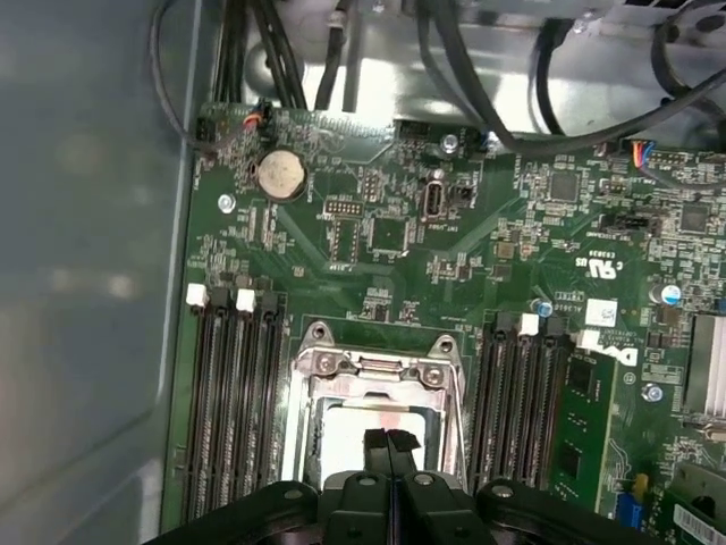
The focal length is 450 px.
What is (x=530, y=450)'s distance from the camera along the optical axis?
19.5 cm

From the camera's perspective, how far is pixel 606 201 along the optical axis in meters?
0.20

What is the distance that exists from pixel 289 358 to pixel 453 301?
7.6 centimetres

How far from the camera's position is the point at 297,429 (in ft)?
0.65

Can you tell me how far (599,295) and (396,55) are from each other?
0.14m

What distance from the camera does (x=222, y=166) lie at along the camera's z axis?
0.649ft

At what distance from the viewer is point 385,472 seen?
0.12 metres

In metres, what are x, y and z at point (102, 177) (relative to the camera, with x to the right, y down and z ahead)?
(-0.080, -0.031, 0.139)

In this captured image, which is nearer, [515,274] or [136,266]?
[136,266]

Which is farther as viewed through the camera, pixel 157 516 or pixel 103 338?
pixel 157 516

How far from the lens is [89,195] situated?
133 millimetres

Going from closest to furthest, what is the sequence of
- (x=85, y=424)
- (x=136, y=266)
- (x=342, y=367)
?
(x=85, y=424), (x=136, y=266), (x=342, y=367)

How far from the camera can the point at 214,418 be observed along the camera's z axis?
7.77 inches

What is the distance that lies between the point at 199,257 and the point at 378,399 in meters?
0.10

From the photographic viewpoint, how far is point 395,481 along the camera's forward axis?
0.392ft

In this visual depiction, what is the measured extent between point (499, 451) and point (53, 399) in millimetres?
169

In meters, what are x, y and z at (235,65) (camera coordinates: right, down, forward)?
(-0.059, -0.100, 0.211)

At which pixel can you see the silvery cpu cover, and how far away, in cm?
[374,366], 19.2 cm
